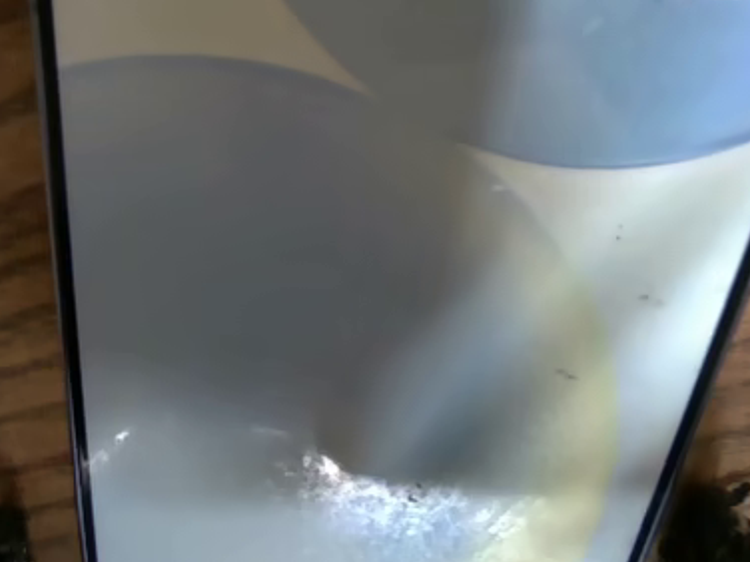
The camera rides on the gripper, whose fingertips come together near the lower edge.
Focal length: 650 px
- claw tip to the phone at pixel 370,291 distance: 0.043 meters
